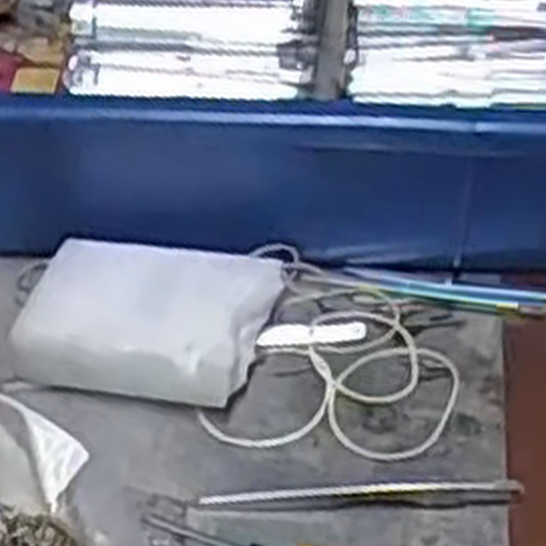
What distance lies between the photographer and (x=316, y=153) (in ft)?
1.463

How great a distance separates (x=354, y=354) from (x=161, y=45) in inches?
6.17

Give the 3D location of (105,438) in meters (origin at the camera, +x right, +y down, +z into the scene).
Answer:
(-0.056, 0.056, 0.429)

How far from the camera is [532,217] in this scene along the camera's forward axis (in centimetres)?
46.8

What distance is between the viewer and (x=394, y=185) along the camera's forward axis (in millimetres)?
459

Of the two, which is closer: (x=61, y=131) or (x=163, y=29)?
(x=61, y=131)

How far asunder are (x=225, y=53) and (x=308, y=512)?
203mm

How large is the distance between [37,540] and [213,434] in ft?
0.244

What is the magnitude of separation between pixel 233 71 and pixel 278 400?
0.486 ft

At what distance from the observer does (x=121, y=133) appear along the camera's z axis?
44.8 centimetres

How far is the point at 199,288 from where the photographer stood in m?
0.451

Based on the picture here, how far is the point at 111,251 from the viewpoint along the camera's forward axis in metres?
0.473

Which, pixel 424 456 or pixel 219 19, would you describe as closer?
pixel 424 456

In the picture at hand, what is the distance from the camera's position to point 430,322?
1.536 feet

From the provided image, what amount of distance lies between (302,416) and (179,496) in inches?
2.07

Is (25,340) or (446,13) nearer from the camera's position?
(25,340)

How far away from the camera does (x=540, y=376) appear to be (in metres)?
0.471

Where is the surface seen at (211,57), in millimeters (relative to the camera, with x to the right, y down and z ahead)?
(-25, -85, 523)

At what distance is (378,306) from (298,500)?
9.7 centimetres

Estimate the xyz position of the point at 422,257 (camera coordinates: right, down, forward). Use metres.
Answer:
(0.056, -0.005, 0.493)

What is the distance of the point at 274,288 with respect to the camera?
1.487 ft
